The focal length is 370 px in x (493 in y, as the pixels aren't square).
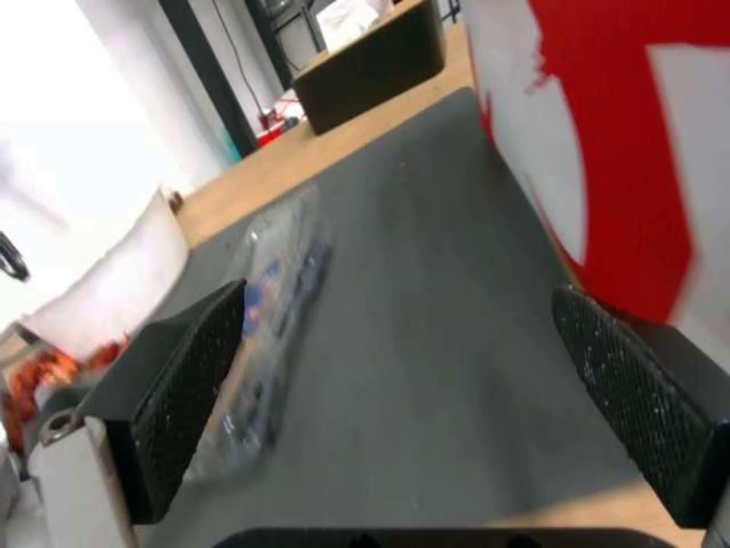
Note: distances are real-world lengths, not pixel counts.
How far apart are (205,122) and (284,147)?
336mm

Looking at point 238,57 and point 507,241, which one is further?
point 238,57

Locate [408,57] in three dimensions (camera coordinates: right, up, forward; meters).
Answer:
(0.061, 0.238, 0.523)

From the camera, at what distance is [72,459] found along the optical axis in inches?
2.45

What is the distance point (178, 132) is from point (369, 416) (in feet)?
2.45

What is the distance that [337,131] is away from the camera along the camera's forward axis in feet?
1.92

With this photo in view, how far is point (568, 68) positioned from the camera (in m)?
0.12

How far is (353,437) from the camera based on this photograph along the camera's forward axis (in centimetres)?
23.0

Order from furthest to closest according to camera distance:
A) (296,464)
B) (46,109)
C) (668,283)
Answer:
(46,109) → (296,464) → (668,283)

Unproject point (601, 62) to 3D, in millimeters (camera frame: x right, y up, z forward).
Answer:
(69, 48, 106)

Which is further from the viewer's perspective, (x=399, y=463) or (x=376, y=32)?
(x=376, y=32)

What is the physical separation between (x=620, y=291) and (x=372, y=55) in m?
0.47

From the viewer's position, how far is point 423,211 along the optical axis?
0.34 meters

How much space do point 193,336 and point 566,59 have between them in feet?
0.43

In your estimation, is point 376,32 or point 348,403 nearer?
point 348,403

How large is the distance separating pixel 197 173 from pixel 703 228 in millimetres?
873

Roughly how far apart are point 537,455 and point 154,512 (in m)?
0.16

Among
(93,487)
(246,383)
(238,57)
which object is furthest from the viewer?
(238,57)

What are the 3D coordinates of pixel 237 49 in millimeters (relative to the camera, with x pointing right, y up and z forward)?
(-367, 493, 1038)

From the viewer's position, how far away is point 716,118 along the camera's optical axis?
78mm

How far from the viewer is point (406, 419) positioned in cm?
21.9

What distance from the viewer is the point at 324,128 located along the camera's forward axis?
0.60 meters

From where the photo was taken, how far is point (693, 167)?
0.09 meters
